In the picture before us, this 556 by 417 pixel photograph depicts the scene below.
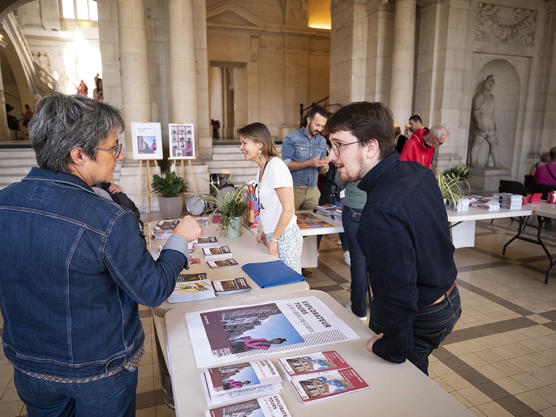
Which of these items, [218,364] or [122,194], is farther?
[122,194]

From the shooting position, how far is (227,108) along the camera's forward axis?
1748 centimetres

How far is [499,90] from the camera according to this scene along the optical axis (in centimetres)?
1074

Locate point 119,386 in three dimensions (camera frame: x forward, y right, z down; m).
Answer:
(1.22, -0.54, 0.60)

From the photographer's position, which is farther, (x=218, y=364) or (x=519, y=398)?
(x=519, y=398)

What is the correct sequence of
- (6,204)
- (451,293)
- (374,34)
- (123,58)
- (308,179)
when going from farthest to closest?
(374,34), (123,58), (308,179), (451,293), (6,204)

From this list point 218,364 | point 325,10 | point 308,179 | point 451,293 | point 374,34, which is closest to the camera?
point 218,364

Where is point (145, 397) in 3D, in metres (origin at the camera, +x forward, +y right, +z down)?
(2.41, -0.89, 1.27)

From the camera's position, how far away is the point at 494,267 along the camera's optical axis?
4.85 m

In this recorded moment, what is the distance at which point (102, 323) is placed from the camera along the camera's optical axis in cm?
113

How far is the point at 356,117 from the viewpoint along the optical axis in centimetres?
135

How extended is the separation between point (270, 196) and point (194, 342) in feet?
4.76

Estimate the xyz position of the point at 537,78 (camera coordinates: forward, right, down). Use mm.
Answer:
(10326, 7189, -3611)

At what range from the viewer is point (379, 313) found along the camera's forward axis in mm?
1569

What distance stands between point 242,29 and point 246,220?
40.6 feet

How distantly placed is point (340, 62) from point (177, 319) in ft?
33.0

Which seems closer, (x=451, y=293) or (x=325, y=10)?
(x=451, y=293)

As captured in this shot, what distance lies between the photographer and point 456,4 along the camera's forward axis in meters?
8.85

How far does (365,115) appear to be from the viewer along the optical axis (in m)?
1.35

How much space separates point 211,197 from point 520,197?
150 inches

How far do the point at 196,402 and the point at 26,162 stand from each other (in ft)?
30.3

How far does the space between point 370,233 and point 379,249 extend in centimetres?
6

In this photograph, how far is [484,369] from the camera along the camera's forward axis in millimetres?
2722
